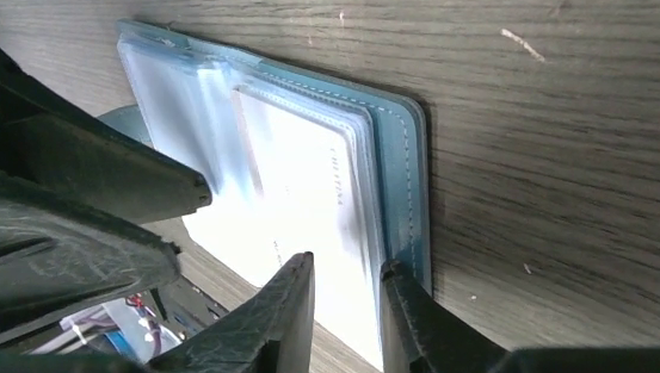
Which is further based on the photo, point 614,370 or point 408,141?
point 408,141

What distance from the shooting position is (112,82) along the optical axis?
0.895ft

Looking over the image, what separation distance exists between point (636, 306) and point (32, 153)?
0.629 ft

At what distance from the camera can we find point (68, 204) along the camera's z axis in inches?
5.89

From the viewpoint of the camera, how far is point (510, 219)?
11.2cm

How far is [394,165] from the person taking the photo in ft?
0.41

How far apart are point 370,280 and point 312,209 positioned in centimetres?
2.7

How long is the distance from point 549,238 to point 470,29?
4.6 cm

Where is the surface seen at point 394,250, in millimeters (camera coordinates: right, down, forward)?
(18, 18, 140)

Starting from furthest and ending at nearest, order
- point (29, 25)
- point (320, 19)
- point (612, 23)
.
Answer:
1. point (29, 25)
2. point (320, 19)
3. point (612, 23)

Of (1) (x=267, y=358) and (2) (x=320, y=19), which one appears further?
(2) (x=320, y=19)

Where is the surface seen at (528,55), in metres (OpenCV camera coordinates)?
(0.036, -0.023, 0.091)

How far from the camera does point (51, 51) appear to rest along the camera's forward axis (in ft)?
1.09

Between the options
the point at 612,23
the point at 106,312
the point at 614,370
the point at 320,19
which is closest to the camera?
the point at 614,370

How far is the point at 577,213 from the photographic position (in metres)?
0.10

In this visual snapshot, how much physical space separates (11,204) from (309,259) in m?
0.08

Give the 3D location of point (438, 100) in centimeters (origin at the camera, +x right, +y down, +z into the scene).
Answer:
(2.4, -1.9, 11.2)

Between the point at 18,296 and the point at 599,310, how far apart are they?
161 millimetres

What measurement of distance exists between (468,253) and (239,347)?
67 mm

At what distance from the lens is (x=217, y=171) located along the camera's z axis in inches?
7.77

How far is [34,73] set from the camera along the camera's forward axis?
1.317ft

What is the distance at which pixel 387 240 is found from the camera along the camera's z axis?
0.455 ft

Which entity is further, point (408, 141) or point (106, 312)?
point (106, 312)
